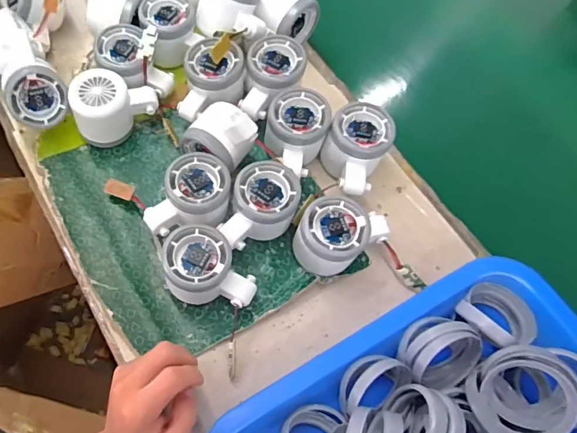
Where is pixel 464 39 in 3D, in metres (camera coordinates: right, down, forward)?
(0.332, -0.341, 1.031)

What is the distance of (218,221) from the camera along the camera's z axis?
1.366ft

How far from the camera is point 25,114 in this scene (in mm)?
420

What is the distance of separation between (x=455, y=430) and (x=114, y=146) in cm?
39.7

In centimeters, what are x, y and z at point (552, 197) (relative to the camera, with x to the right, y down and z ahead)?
(54.3, -3.0, 109.4)

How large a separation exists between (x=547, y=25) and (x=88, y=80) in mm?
761

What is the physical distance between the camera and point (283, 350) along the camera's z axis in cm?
39.6

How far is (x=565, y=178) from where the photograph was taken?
1055mm

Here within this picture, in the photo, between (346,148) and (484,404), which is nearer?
(484,404)

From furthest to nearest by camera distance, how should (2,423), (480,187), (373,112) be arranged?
(480,187) > (2,423) > (373,112)

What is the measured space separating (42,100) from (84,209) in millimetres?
115

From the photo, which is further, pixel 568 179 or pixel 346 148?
pixel 568 179

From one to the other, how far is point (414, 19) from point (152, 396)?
3.363 ft

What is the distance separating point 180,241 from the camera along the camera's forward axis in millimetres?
376

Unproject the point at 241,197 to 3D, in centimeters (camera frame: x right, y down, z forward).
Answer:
(-4.3, -1.6, 40.6)

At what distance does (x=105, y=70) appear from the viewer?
0.440 metres

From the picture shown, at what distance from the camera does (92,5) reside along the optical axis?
19.20 inches

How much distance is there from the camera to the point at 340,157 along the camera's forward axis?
1.520ft

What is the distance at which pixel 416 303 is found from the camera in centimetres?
40.3

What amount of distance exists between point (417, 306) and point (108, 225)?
289 mm

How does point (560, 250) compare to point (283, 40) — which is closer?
point (283, 40)

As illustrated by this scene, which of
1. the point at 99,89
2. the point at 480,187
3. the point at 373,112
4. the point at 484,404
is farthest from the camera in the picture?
the point at 480,187

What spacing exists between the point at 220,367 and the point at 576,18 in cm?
77.1
